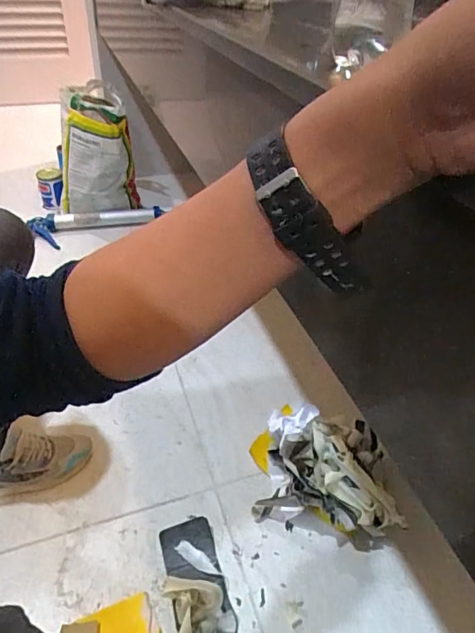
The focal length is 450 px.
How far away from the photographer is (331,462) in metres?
0.86

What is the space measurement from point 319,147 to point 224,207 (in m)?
0.06

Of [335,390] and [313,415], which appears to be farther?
[335,390]

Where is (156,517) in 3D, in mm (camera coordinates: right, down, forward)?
(-156, 385, 893)

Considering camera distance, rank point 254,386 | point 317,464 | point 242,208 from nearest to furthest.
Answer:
point 242,208
point 317,464
point 254,386

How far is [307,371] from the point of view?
123.2 centimetres

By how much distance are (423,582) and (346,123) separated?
3.082ft

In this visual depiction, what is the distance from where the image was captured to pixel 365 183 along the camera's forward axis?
19.7 centimetres

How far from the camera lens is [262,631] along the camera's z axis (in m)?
0.77

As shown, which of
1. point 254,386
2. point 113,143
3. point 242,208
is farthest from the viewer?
point 113,143

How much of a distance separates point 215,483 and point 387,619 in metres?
0.37

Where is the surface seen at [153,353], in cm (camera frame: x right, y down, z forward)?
(-4.9, 2.1, 26.5)

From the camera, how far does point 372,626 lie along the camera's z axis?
77.3 centimetres

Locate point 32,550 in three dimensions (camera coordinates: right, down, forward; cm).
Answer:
(-37.1, 42.2, 84.4)

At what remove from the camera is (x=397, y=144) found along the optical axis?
18.2 centimetres

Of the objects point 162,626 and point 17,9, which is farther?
point 17,9

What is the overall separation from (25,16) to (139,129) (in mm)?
1085

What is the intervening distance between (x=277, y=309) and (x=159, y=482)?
503 mm

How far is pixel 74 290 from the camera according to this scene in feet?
0.89

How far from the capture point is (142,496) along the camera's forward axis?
92.5cm

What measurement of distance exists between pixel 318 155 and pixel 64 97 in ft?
4.92

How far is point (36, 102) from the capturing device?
2488 mm

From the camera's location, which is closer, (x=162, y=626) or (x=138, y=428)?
(x=162, y=626)
